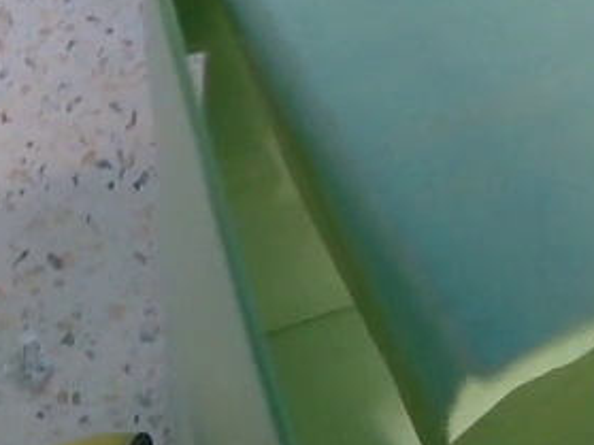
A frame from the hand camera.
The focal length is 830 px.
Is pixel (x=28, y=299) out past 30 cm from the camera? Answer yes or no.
No.
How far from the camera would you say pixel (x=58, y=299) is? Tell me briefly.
Pixel (x=58, y=299) is at a depth of 15.0 cm.
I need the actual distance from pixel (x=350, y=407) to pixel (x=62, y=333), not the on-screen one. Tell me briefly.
The real-world distance between pixel (x=350, y=407) and pixel (x=62, y=333) is approximately 5.3 cm.
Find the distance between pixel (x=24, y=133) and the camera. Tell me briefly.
The z-distance from the camera to pixel (x=24, y=133) is 16.2 cm.
